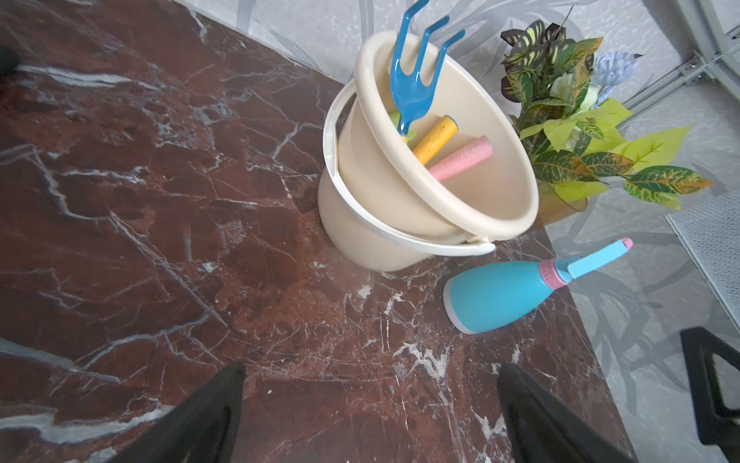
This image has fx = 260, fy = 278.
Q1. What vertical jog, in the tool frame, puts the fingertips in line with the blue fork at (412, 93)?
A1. For the arm to point straight at the blue fork at (412, 93), its up/down shift in gripper coordinates is 8.5 centimetres up.

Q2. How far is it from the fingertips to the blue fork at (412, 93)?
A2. 26.5 centimetres.

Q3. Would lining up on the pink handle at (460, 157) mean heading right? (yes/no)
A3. yes

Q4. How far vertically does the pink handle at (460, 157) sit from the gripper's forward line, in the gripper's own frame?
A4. 1.9 centimetres up relative to the gripper axis.

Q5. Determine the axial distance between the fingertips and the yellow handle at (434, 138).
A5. It's 27.5 centimetres.

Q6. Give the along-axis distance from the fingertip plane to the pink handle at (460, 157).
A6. Roughly 25.4 centimetres.

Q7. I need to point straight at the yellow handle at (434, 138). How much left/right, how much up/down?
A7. 8.2 centimetres to the right and 3.7 centimetres up in the gripper's own frame.

